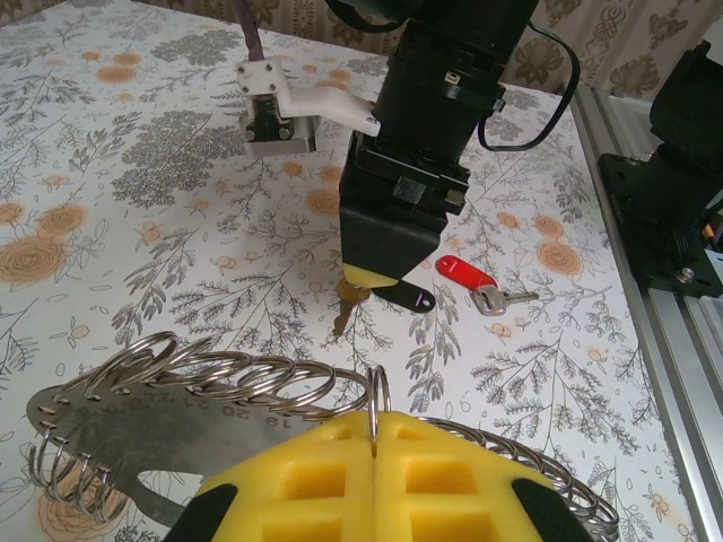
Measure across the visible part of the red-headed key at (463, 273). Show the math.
Real size ~ 4.0 cm
Opposite edges: (439, 260), (485, 285)
Size in pixels = sqrt((485 - 439)**2 + (285 - 260)**2) = 52 px
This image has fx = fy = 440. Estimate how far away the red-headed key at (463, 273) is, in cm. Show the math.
Distance from the camera = focal length * real size / size in pixels = 440 * 4.0 / 52 = 33.8 cm
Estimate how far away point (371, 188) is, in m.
0.235
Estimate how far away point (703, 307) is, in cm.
35.8
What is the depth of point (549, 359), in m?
0.299
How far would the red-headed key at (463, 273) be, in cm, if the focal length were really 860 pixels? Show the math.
Distance from the camera = focal length * real size / size in pixels = 860 * 4.0 / 52 = 66.2 cm
